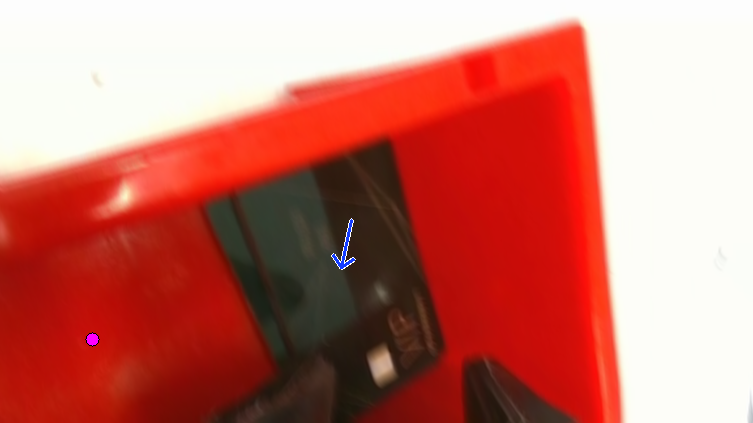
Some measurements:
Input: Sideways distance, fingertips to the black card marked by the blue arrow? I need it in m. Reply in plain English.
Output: In the left-right direction, the black card marked by the blue arrow is displaced from the claw by 0.019 m left.
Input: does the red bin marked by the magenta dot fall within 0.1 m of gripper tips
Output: yep
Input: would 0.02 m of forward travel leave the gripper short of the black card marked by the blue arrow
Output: yep
